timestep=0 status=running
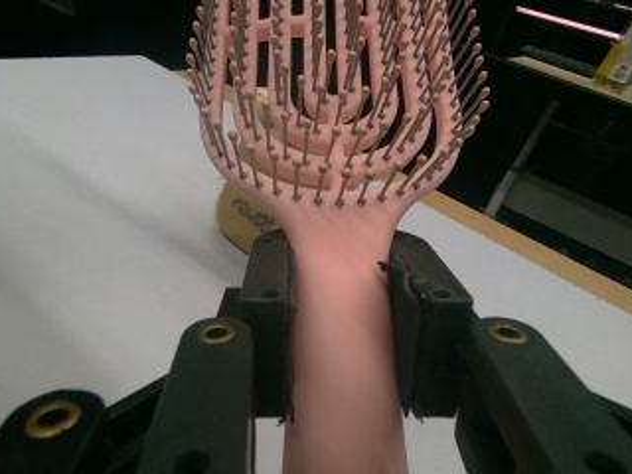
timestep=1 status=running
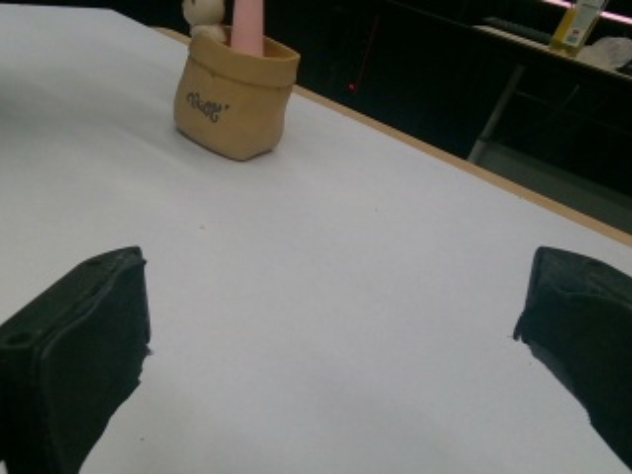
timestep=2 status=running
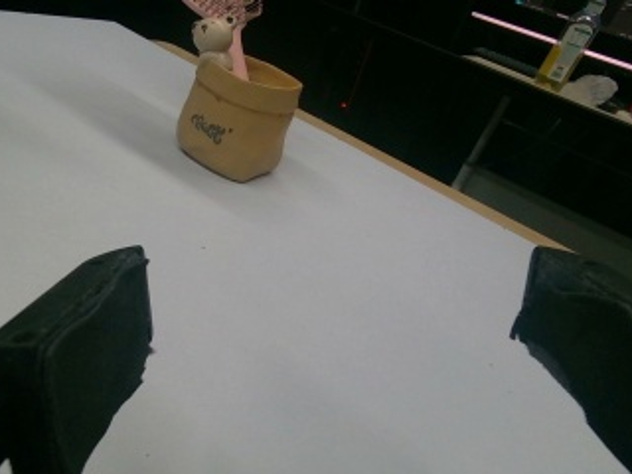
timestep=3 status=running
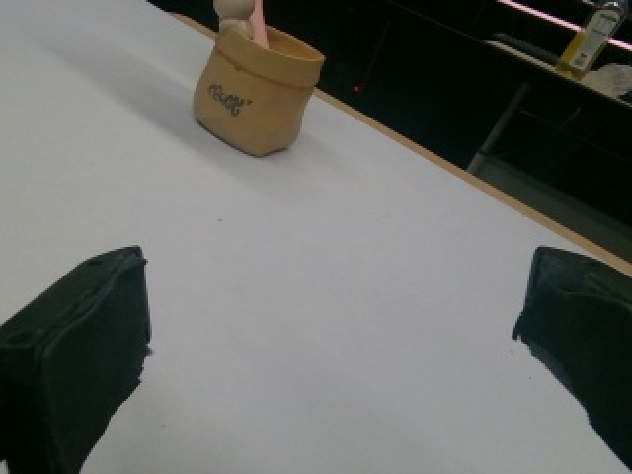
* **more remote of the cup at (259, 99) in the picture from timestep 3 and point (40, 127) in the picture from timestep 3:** cup at (259, 99) in the picture from timestep 3
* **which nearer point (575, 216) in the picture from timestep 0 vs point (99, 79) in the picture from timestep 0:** point (99, 79) in the picture from timestep 0
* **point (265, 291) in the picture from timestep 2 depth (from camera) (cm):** 23
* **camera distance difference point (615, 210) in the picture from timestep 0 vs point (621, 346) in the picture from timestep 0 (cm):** 115
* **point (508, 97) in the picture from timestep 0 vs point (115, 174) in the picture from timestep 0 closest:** point (115, 174) in the picture from timestep 0
